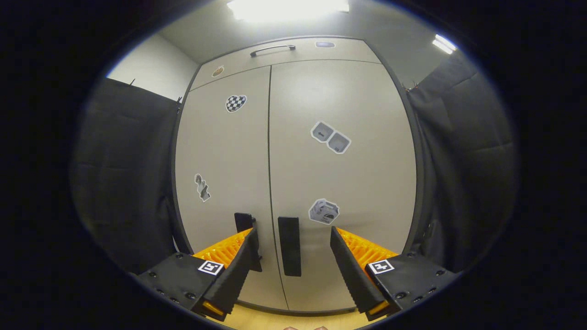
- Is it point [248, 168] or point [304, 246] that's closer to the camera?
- I'd say point [304, 246].
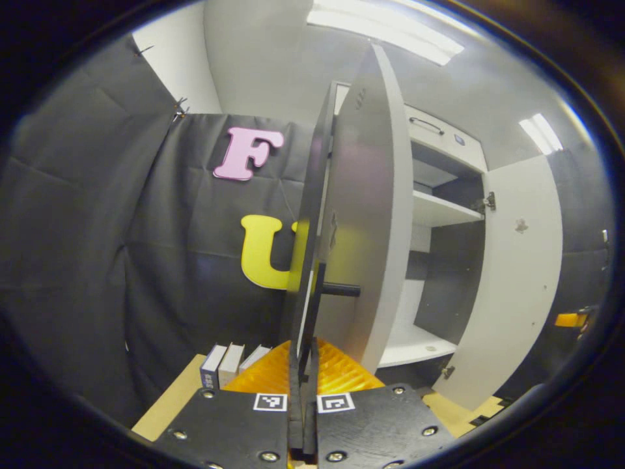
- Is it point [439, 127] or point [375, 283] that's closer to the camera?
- I'd say point [375, 283].
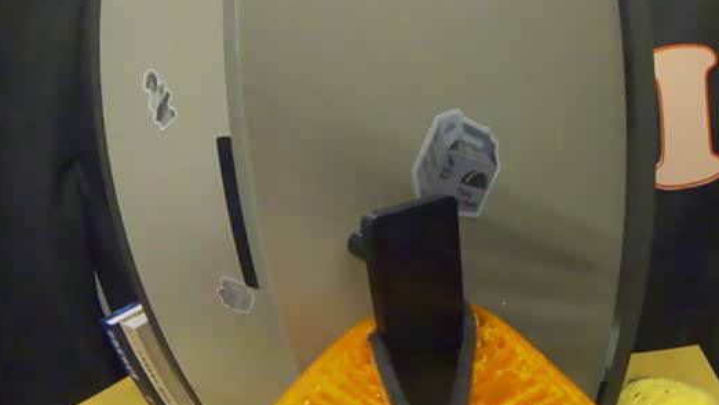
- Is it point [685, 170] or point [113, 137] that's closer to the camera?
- I'd say point [113, 137].
